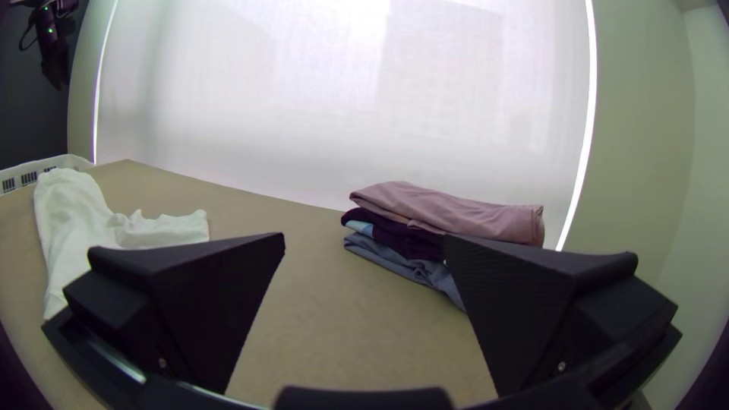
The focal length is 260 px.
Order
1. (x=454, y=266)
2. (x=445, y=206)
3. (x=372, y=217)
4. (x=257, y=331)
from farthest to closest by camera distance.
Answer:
1. (x=372, y=217)
2. (x=445, y=206)
3. (x=257, y=331)
4. (x=454, y=266)

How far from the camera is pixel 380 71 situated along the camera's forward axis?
1.869ft

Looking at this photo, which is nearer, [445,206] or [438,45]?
[445,206]

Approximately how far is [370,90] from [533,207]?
0.428 metres

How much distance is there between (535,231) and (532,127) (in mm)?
409

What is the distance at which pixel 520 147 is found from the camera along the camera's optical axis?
0.565 m

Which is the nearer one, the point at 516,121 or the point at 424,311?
the point at 424,311

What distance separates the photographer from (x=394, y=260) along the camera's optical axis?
37.1cm

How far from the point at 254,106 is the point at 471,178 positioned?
57.1 cm

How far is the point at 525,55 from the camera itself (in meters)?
0.521

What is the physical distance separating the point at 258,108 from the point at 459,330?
63.0cm

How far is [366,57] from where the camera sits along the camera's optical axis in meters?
0.566

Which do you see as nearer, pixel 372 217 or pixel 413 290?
pixel 413 290

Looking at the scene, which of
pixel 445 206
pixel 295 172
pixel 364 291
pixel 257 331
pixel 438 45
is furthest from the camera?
pixel 295 172

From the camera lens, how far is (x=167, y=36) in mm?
599

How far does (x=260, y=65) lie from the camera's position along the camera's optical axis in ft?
1.944

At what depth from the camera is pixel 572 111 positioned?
52.9 cm

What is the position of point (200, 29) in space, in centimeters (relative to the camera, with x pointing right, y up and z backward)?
(-50.3, 44.0, -58.6)

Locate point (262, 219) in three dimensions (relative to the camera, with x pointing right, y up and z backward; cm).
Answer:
(-19.5, -8.6, -46.5)

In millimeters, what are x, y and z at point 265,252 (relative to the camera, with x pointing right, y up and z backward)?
(-37, -29, -88)

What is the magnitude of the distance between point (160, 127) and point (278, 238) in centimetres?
86.7

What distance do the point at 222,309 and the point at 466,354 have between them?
0.251m

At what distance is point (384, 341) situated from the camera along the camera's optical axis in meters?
0.224
